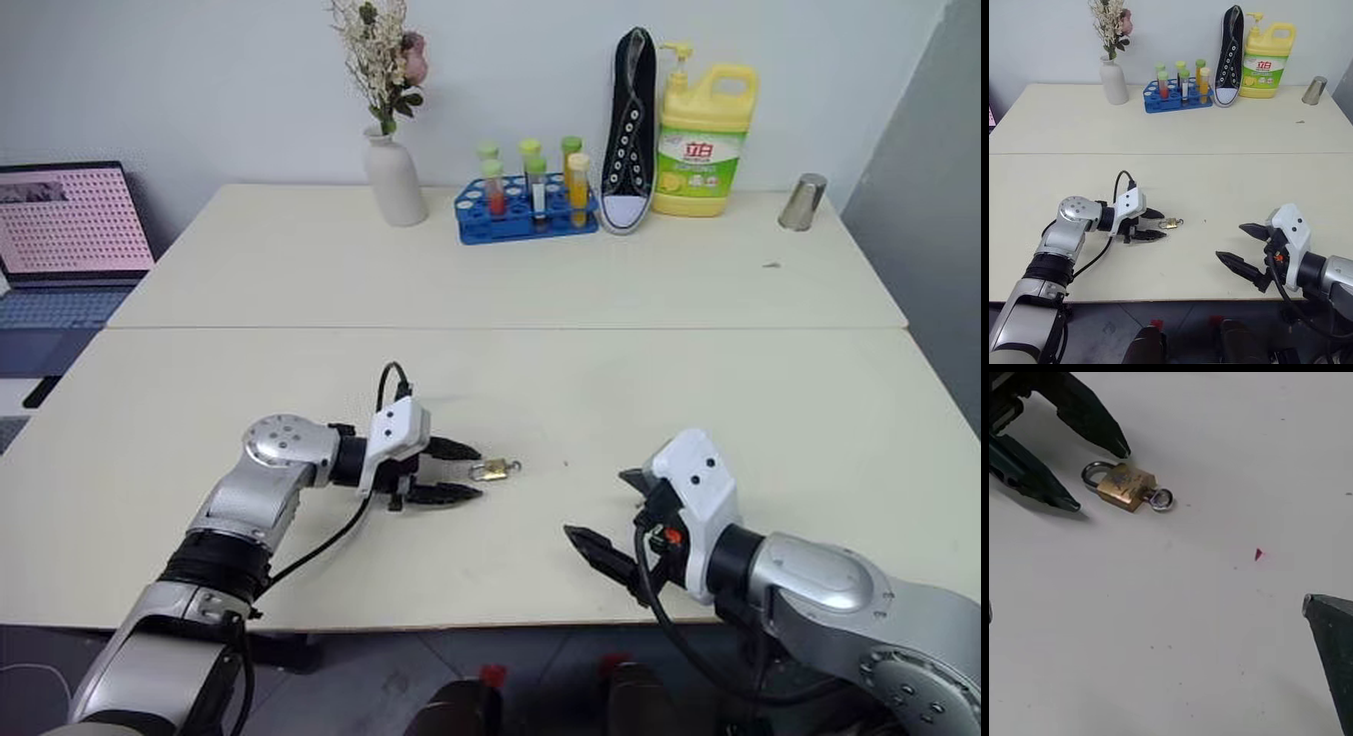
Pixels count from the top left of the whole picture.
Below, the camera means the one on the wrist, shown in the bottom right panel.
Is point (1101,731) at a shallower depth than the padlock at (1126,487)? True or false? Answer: True.
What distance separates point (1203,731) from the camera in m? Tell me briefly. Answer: The camera is 0.167 m from point (1203,731).
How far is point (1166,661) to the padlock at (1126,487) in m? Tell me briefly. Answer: approx 0.098 m
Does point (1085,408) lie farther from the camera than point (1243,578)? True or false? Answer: True.
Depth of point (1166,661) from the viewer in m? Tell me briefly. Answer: The camera is 0.188 m from point (1166,661).
